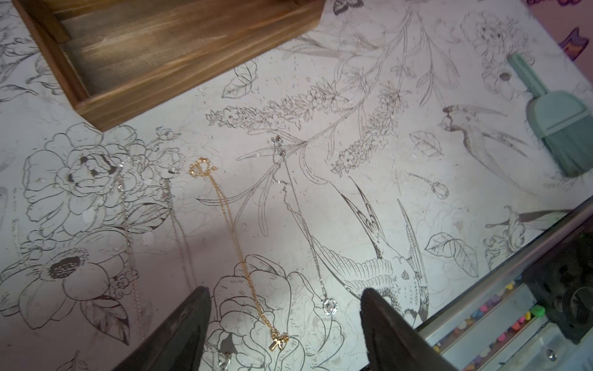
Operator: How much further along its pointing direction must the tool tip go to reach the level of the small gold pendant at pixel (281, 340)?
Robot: about 44 millimetres
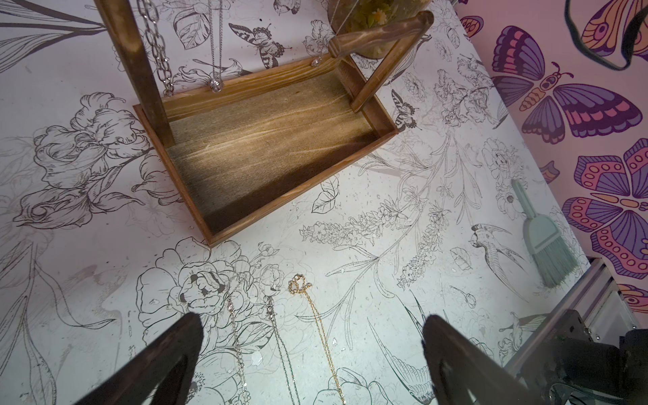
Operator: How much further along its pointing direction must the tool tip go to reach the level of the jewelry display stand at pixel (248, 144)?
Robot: about 226 millimetres
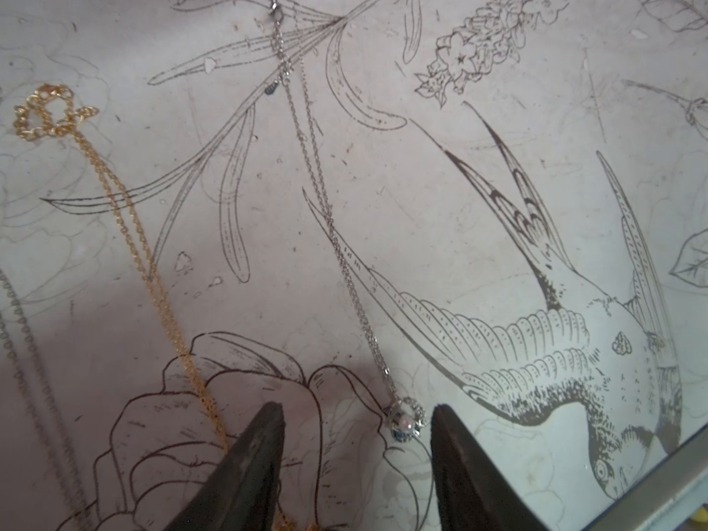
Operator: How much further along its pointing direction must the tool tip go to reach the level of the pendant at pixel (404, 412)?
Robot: about 17 millimetres
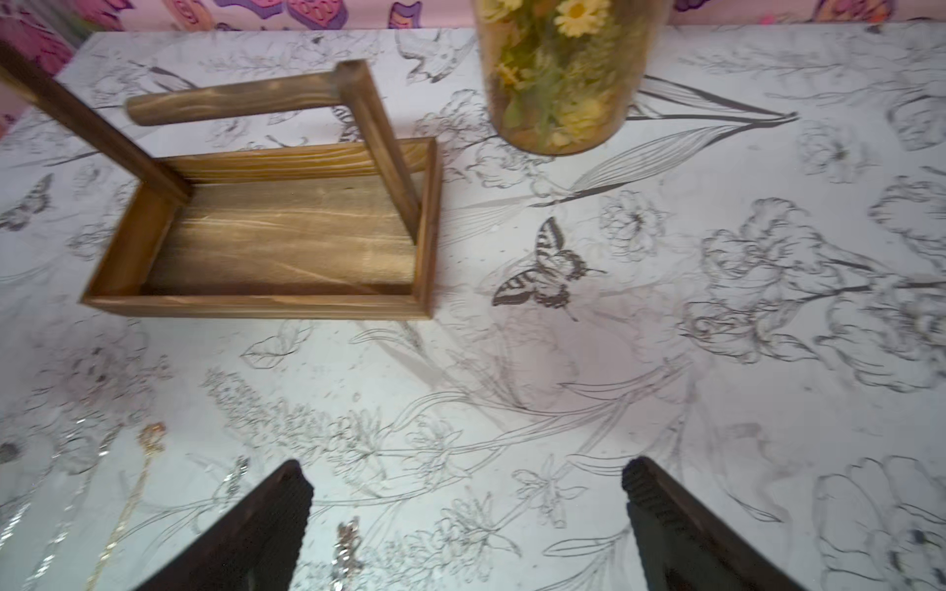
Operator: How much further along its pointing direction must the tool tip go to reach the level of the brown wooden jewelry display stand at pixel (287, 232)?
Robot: about 249 millimetres
